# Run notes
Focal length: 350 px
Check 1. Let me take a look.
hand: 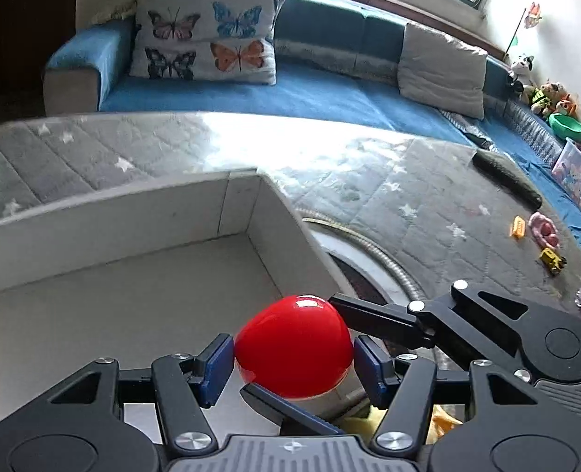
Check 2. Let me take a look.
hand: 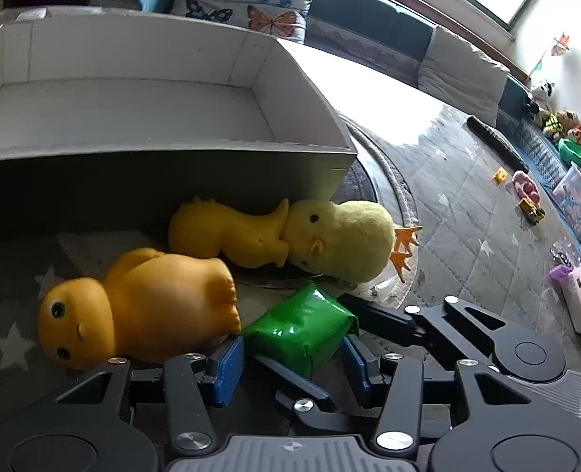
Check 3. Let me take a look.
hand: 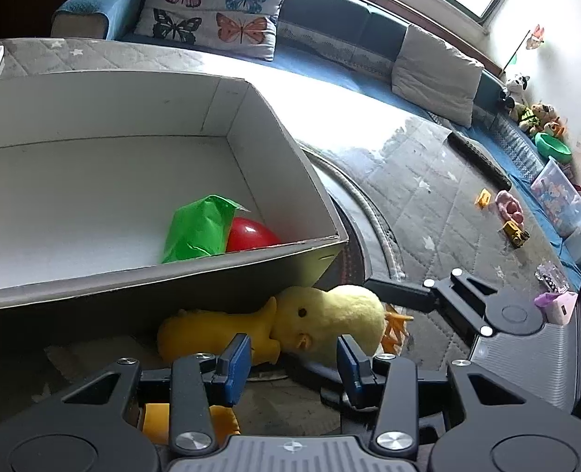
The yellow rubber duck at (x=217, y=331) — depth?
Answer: 7.0 inches
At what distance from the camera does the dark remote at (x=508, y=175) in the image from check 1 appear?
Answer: 21.2 inches
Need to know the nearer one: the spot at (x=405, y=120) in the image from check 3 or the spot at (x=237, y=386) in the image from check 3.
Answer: the spot at (x=237, y=386) in the image from check 3
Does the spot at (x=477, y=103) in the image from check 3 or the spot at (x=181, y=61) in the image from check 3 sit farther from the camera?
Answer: the spot at (x=477, y=103) in the image from check 3
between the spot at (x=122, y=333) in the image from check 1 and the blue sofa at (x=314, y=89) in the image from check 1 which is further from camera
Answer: the blue sofa at (x=314, y=89) in the image from check 1
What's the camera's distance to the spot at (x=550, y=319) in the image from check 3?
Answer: 14.3 inches
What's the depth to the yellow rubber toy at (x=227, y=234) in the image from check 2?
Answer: 7.4 inches
